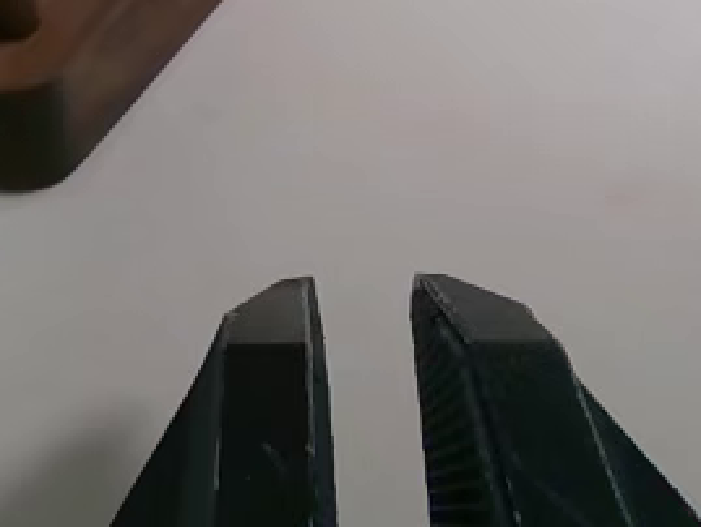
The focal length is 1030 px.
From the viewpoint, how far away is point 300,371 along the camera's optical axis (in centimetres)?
7.8

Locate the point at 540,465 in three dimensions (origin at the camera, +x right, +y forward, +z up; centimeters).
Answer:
(1.2, 7.0, -1.3)

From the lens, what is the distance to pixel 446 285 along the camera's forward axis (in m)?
0.093

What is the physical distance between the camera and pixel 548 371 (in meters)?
0.077

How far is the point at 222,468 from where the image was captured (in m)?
0.069

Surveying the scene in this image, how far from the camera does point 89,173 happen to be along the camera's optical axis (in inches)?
6.32

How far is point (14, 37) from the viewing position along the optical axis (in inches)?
5.69

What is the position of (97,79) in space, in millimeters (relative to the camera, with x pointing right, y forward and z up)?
(-38, 153, 28)

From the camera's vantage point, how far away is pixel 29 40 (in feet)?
0.476

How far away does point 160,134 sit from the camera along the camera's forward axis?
0.548ft

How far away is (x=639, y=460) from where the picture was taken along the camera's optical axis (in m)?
0.072
